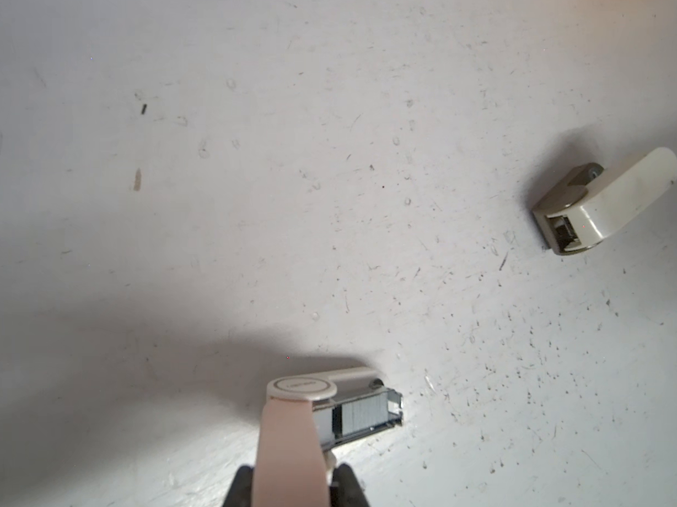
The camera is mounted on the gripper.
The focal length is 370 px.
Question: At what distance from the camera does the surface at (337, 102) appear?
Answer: 180 mm.

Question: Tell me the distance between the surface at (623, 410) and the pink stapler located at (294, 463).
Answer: 251 mm.

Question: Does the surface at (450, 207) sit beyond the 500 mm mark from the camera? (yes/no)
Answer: No.

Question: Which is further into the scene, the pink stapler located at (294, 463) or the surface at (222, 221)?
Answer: The surface at (222, 221).

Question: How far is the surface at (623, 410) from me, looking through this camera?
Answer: 248 mm.

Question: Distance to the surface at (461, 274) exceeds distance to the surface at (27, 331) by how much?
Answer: 86 mm.

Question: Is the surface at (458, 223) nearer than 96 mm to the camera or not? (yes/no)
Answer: No.

